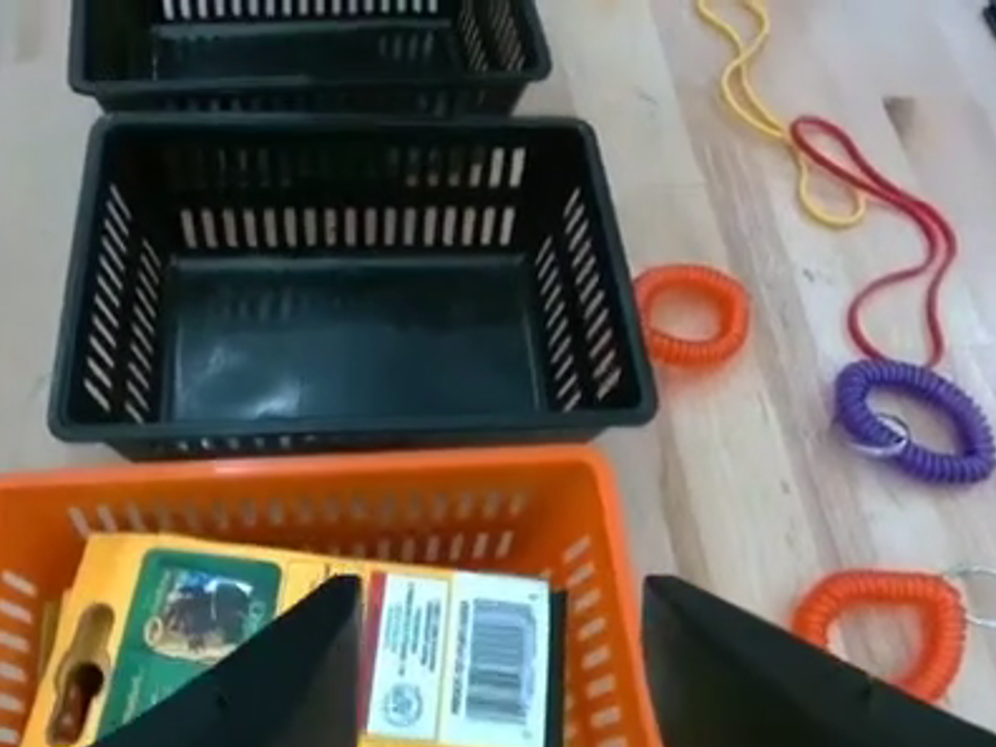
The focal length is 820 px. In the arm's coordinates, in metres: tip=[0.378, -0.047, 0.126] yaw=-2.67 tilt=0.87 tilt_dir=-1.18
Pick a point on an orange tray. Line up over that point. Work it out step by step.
Orange tray: at (504, 511)
Spot straight below the gripper: (436, 728)
Gap right in the image ≈ 0.018 m
Gap up in the image ≈ 0.056 m
Image right, in the arm's axes = (cos(yaw), sin(yaw)) = (cos(-2.67), sin(-2.67)) = (-0.891, -0.454)
Image up, in the arm's axes = (-sin(yaw), cos(yaw)) = (0.454, -0.891)
Move = gap right × image right + gap up × image up = 0.018 × (-0.891, -0.454) + 0.056 × (0.454, -0.891) = (0.009, -0.058) m
New position = tip + move = (0.378, -0.047) + (0.009, -0.058) = (0.387, -0.105) m
Distance to move = √(0.009² + (-0.058)²) = 0.059 m
Already lined up (within 0.02 m)? 0.059 ≥ 0.02, so no
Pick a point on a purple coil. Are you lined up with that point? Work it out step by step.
Purple coil: at (962, 466)
Spot straight below the gripper: (436, 728)
Gap right in the image ≈ 0.178 m
Gap up in the image ≈ 0.092 m
Image right, in the arm's axes = (cos(yaw), sin(yaw)) = (cos(-2.67), sin(-2.67)) = (-0.891, -0.454)
Image up, in the arm's axes = (-sin(yaw), cos(yaw)) = (0.454, -0.891)
Move = gap right × image right + gap up × image up = 0.178 × (-0.891, -0.454) + 0.092 × (0.454, -0.891) = (-0.117, -0.163) m
New position = tip + move = (0.378, -0.047) + (-0.117, -0.163) = (0.261, -0.210) m
Distance to move = √((-0.117)² + (-0.163)²) = 0.201 m
Lined up (within 0.02 m)? 0.201 ≥ 0.02, so no
